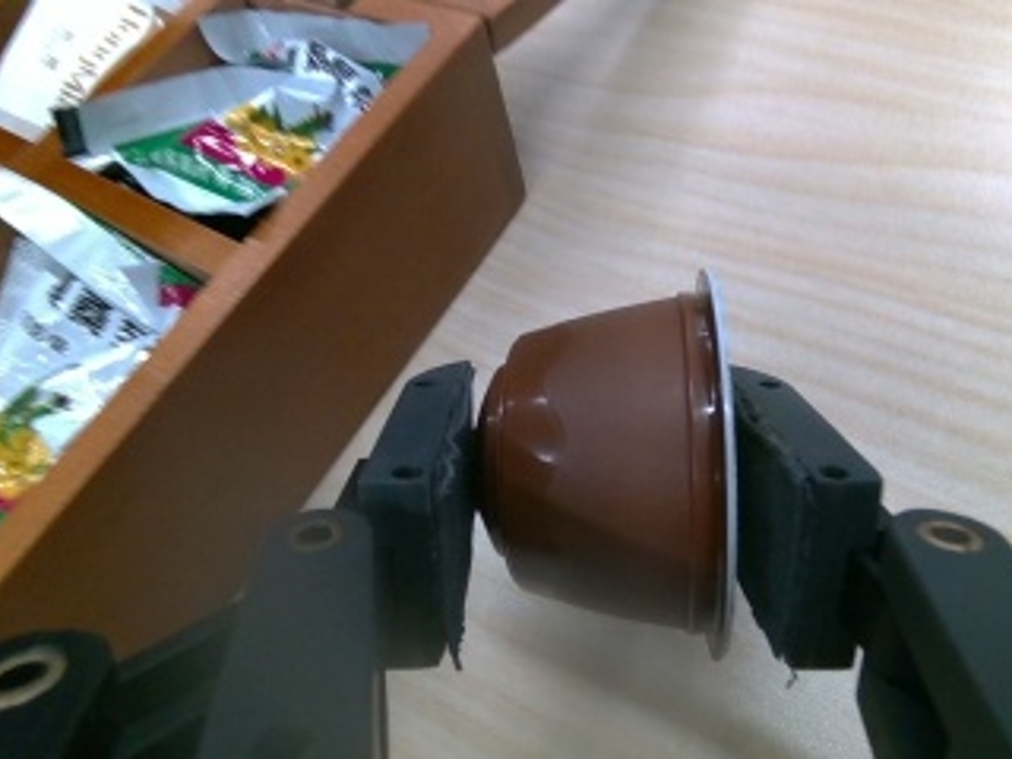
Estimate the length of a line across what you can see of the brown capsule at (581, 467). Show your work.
Physical size ≈ 3.1 cm
Edges: (483, 470), (733, 464)
Size in pixels = √((733 − 483)² + (470 − 464)²) = 250 px
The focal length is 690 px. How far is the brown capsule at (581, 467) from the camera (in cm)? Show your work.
Depth = focal length × physical size ÷ size in pixels = 690 × 3.1 ÷ 250 = 8.6 cm
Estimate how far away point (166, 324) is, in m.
0.118
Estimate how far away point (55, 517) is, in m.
0.097
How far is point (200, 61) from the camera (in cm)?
15.2
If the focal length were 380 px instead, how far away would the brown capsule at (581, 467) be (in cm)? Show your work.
Depth = focal length × physical size ÷ size in pixels = 380 × 3.1 ÷ 250 = 4.7 cm
